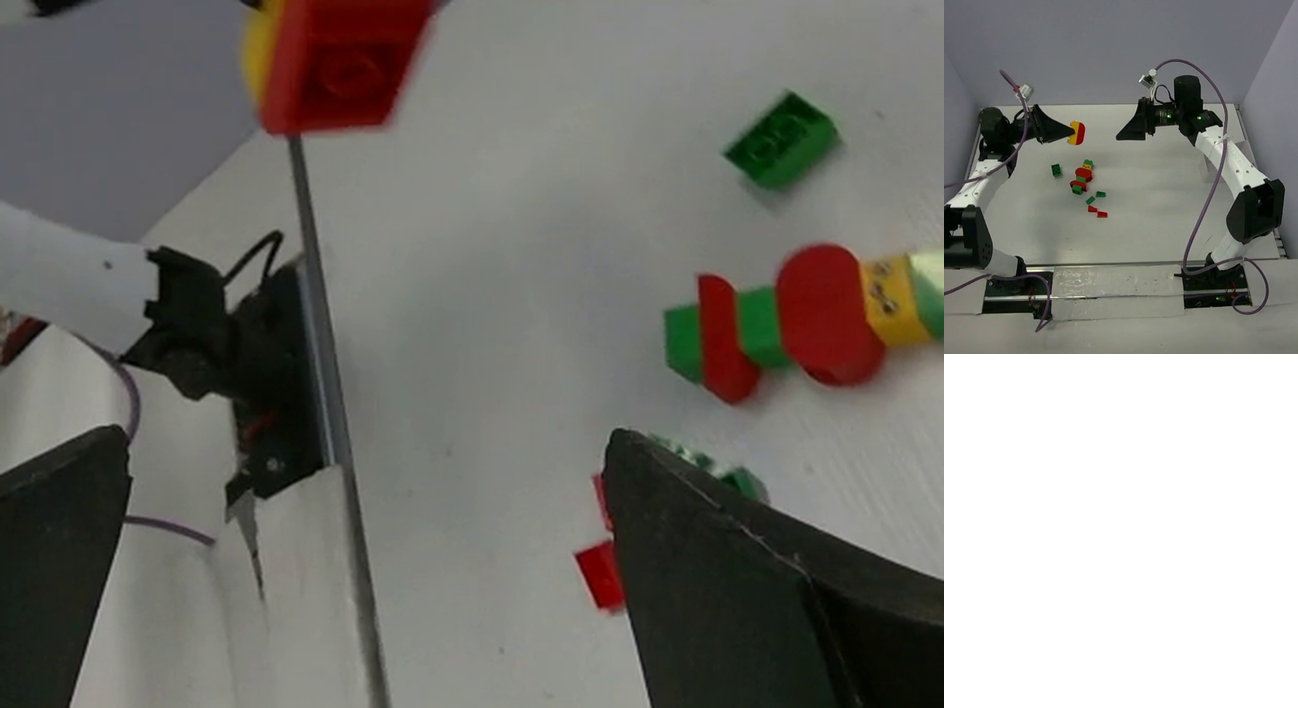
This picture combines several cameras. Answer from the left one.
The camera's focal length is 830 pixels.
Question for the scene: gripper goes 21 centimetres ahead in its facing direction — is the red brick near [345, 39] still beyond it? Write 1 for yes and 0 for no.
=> 0
